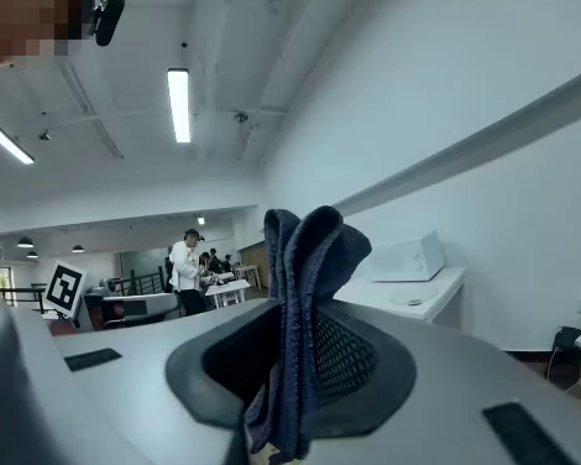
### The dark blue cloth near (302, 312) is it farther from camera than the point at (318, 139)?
no

